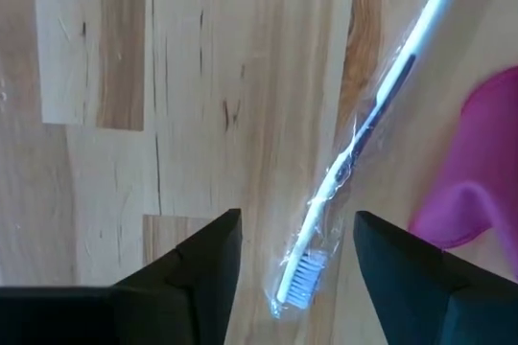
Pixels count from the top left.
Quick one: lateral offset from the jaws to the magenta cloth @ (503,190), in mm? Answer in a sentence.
The side-to-side move that centers the gripper on the magenta cloth @ (503,190) is 87mm right.

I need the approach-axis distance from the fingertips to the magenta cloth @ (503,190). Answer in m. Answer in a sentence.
Depth-wise, along the approach, the magenta cloth @ (503,190) lies in front of the fingers by 0.022m.

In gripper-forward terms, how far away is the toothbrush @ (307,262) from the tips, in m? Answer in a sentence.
In the pointing direction, the distance still to close between the jaws and the toothbrush @ (307,262) is 0.036m.

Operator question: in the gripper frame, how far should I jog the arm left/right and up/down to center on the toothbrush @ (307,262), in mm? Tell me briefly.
Move the gripper 9mm right and 39mm down.

